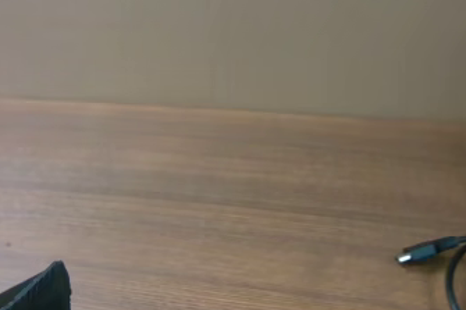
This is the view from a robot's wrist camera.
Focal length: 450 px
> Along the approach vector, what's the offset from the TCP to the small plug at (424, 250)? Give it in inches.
Around 8.8 inches forward.
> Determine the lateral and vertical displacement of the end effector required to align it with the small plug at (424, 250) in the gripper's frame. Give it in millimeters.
Move 110 millimeters to the right and 172 millimeters down.
